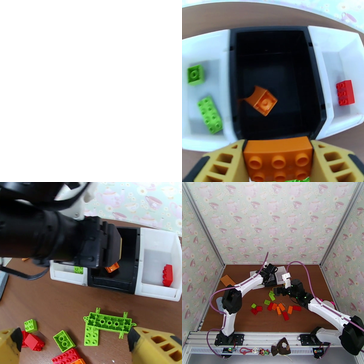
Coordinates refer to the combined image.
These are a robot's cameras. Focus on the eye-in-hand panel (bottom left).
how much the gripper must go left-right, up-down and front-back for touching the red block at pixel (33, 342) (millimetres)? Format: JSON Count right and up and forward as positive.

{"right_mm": -114, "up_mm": -189, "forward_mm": 100}

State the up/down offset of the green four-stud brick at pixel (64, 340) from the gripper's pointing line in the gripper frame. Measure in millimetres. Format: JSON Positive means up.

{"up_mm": -174}

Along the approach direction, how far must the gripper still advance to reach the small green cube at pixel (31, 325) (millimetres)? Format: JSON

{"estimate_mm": 151}

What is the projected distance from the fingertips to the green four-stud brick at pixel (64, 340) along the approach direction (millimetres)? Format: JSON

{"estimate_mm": 104}

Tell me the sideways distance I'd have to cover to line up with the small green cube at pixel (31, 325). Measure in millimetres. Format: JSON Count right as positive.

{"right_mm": -132}

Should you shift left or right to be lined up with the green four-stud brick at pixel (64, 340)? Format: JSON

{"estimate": "left"}

